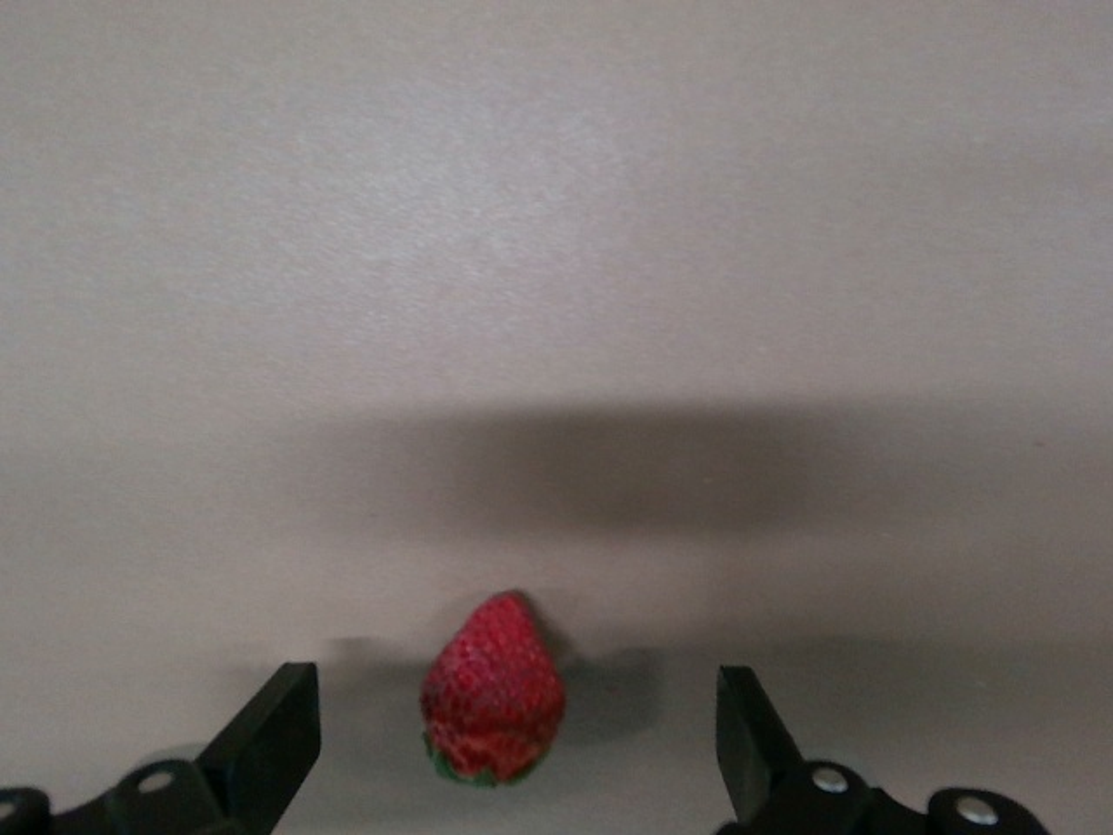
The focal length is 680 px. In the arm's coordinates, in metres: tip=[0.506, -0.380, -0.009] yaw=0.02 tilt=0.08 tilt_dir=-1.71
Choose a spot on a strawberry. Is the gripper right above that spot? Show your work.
Strawberry: at (493, 691)
Spot straight below the gripper: (519, 679)
Gap right in the image ≈ -0.004 m
Gap up in the image ≈ 0.010 m
Image right, in the arm's axes = (cos(yaw), sin(yaw)) = (cos(0.02), sin(0.02)) = (1.000, 0.020)
Image up, in the arm's axes = (-sin(yaw), cos(yaw)) = (-0.020, 1.000)
Move = gap right · image right + gap up · image up = -0.004 · (1.000, 0.020) + 0.010 · (-0.020, 1.000) = (-0.004, 0.010) m
Goal = tip + move = (0.506, -0.380) + (-0.004, 0.010) = (0.502, -0.370) m
Distance to move = √((-0.004)² + 0.010²) = 0.011 m
Lined up (within 0.02 m)? 0.011 < 0.02, so yes
